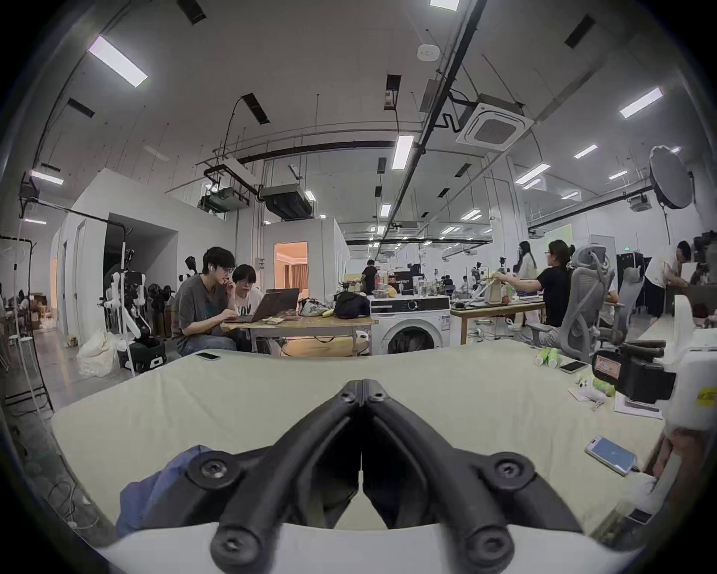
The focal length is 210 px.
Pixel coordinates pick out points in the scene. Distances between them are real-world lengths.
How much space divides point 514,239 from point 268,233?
771.4 cm

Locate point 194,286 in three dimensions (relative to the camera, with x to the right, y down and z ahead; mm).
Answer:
(-1168, -9, 1217)

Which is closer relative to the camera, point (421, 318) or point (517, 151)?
point (421, 318)

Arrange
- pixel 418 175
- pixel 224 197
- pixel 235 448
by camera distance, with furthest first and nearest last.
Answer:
pixel 418 175 > pixel 224 197 > pixel 235 448

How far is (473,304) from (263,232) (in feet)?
20.81

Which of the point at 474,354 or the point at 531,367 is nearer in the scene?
the point at 531,367

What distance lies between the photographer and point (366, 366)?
38.23 inches

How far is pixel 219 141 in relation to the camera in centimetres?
429.1

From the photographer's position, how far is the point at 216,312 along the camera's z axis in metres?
1.35

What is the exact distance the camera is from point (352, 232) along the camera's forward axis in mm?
8332

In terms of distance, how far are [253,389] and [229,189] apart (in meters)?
5.62

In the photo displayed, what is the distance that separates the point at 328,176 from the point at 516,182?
20.060 ft

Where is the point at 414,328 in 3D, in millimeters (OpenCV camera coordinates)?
(393, 288, 1459)

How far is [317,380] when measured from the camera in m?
0.80

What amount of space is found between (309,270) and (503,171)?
7.22 meters

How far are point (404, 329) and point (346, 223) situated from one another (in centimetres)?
746.2

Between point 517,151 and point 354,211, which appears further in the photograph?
point 354,211

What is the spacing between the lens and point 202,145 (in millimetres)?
4207

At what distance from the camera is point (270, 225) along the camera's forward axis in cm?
619.3

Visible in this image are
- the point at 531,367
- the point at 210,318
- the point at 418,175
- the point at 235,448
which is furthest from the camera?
the point at 418,175

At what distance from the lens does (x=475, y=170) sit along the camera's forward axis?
641.9 cm

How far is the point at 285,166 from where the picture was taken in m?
6.32

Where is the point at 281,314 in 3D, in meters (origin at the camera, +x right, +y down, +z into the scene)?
(-0.550, 0.189, 1.432)
